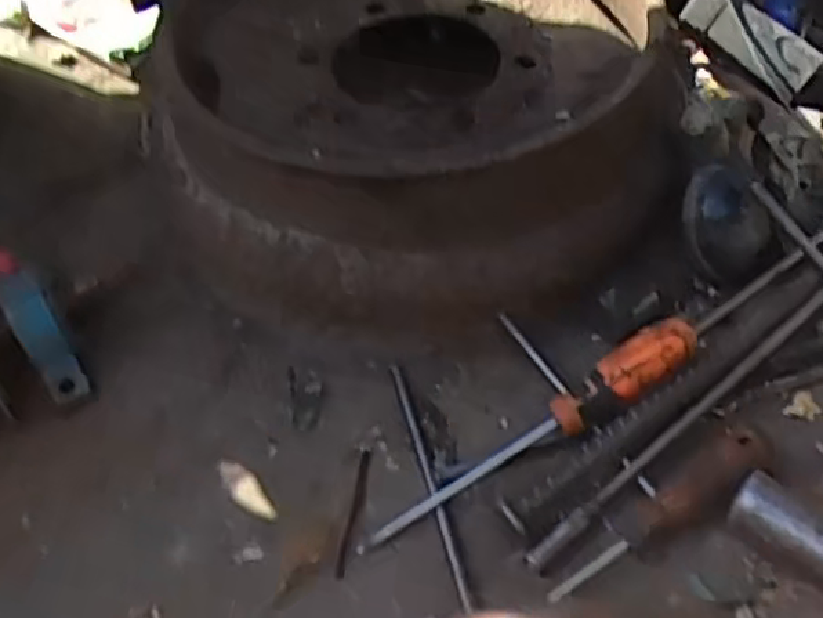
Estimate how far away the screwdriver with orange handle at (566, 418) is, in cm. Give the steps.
Endpoints: (360, 554), (677, 318)
Real span: about 25.3 cm
Span in pixels = sqrt((677 - 360)^2 + (554 - 318)^2) = 395 px
Focal length: about 910 px
Distance from the camera = focal length * real span / span in pixels = 910 * 25.3 / 395 = 58.3 cm
